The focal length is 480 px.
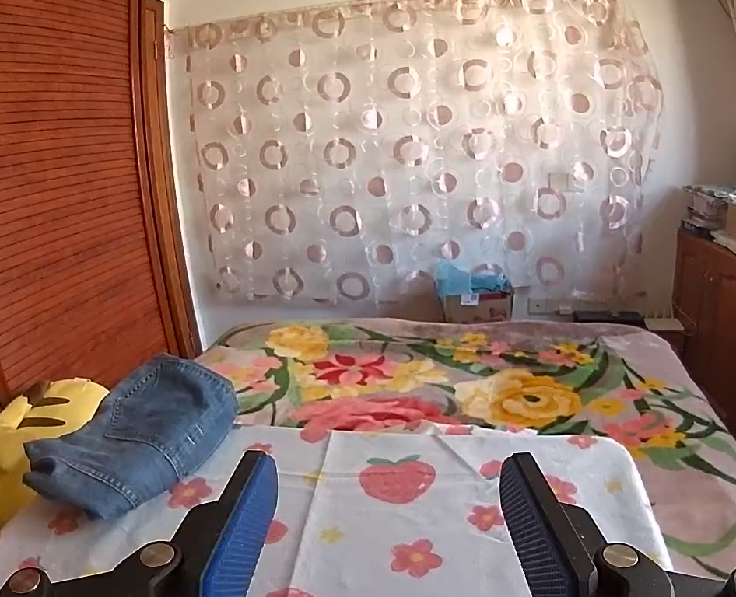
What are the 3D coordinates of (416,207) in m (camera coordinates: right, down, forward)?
(0.220, -0.417, 2.205)

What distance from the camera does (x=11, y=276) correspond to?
30.42 inches

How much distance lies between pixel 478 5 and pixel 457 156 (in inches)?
29.04

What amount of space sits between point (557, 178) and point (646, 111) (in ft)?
1.851

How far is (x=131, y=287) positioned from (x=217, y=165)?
1244mm

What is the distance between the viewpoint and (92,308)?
1036 millimetres

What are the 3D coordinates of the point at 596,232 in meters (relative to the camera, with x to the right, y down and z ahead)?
(1.047, -0.323, 2.070)

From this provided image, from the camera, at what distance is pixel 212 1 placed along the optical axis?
6.609 feet

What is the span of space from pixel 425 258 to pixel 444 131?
0.598 metres

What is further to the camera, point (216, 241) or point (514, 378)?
point (216, 241)

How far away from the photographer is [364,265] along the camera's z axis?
231.4 cm

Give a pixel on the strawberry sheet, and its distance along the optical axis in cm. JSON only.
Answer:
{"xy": [416, 588], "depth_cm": 32.9}

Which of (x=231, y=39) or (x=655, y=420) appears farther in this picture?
(x=231, y=39)

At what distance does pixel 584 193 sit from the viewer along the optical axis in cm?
203.4

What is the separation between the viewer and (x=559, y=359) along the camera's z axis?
4.468 feet

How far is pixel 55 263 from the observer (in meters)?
0.910

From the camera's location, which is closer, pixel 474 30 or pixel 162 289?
pixel 162 289

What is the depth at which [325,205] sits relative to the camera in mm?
2258
